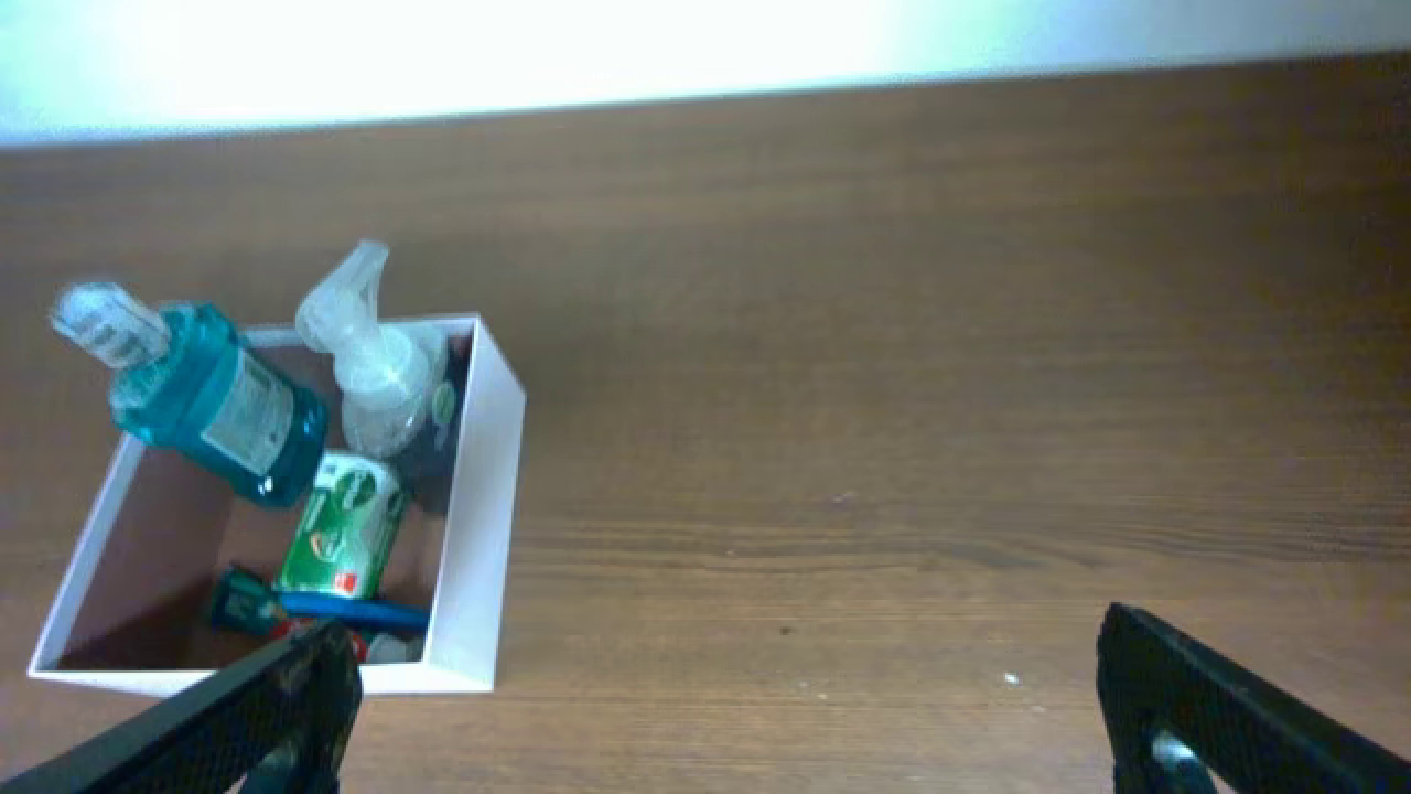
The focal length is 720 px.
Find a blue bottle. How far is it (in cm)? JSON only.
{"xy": [203, 400], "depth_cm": 37.2}
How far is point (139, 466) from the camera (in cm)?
39.0
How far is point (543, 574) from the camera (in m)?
0.423
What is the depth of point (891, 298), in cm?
49.9
